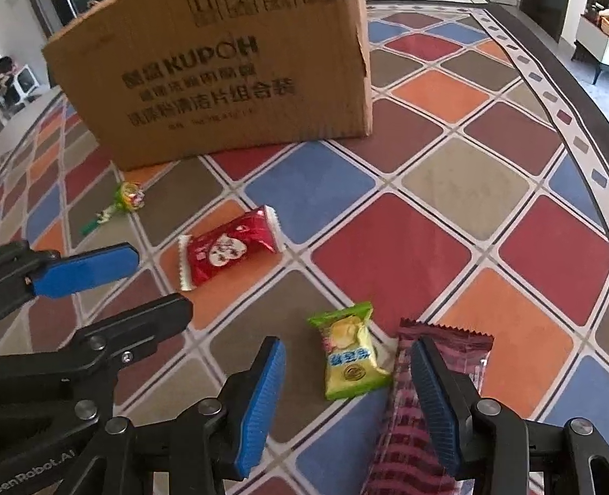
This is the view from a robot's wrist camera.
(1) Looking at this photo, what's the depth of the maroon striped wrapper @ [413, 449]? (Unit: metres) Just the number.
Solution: 0.113
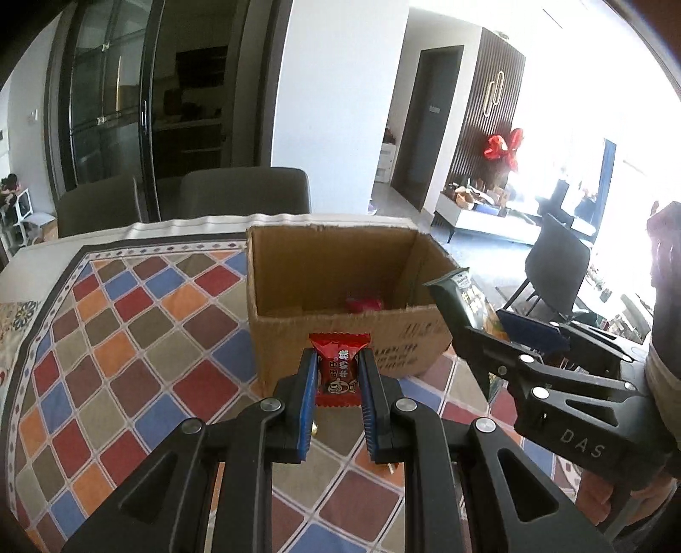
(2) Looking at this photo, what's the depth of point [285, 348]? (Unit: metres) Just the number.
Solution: 0.215
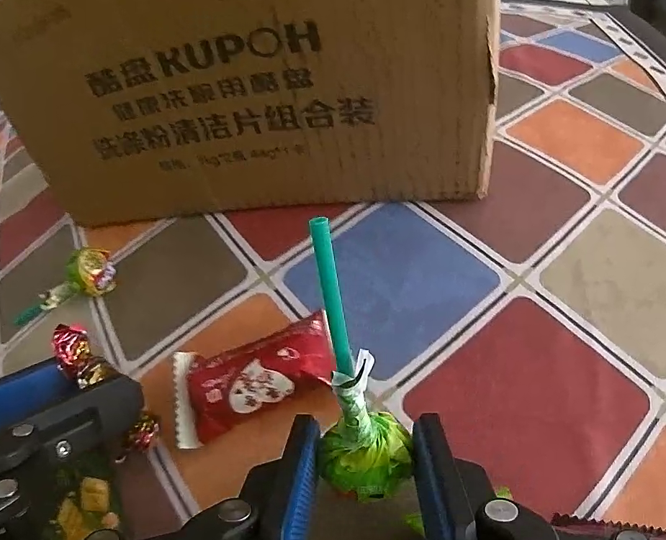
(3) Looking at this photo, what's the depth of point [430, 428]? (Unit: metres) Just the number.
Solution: 0.103
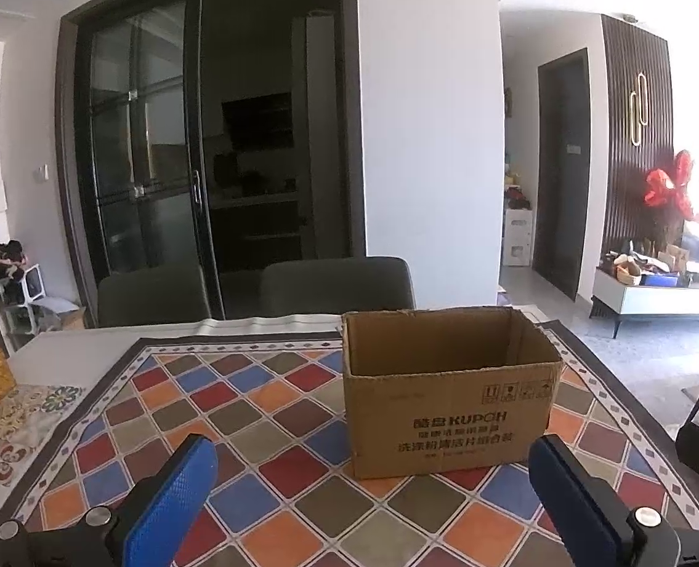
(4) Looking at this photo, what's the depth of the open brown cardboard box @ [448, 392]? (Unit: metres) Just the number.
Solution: 0.347
